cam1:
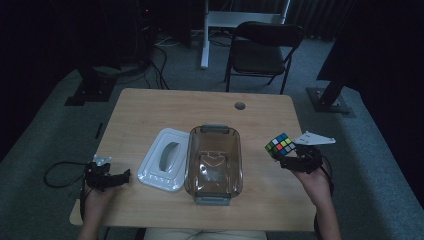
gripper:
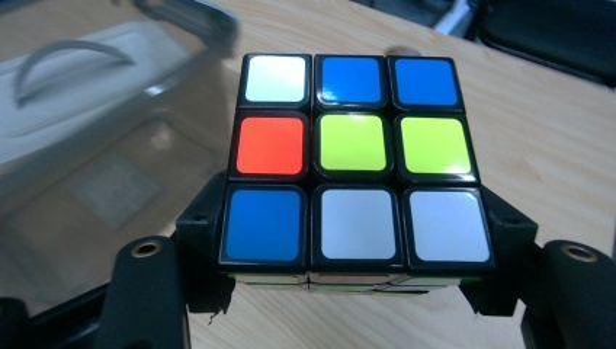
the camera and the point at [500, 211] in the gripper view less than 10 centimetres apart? yes
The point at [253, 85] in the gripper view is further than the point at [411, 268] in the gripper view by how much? about 2.0 centimetres
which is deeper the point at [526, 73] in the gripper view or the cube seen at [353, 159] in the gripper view the point at [526, 73] in the gripper view
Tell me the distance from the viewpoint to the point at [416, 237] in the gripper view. about 7.0 centimetres
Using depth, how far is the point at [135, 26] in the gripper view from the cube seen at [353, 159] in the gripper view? about 48.0 centimetres
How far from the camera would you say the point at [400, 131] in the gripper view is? about 8.1 centimetres
